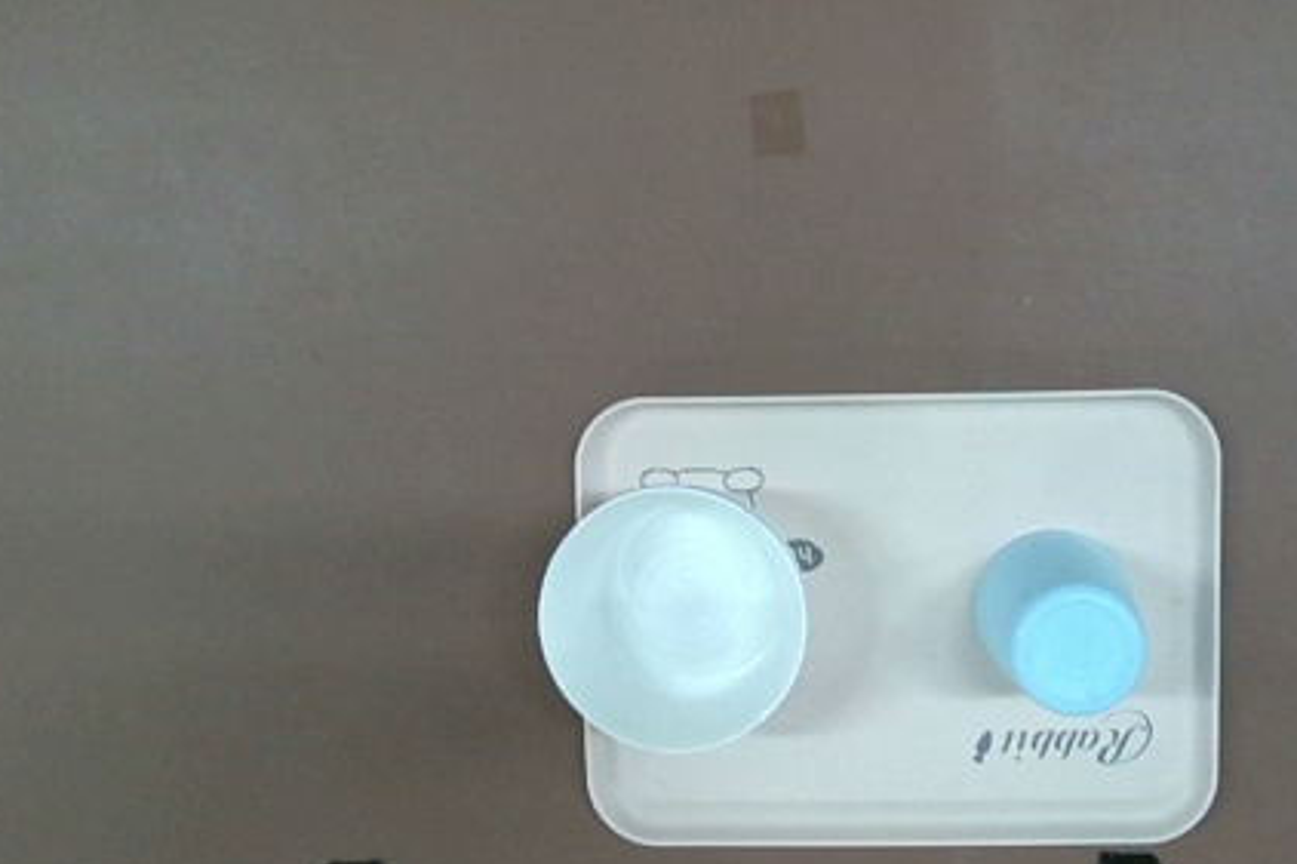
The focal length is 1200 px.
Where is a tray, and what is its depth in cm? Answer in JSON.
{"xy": [898, 739], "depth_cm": 58.3}
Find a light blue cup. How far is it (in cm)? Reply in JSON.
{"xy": [1055, 616], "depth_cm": 47.4}
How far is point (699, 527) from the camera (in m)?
0.56
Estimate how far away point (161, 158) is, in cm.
57.5
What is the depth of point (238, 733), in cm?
59.7
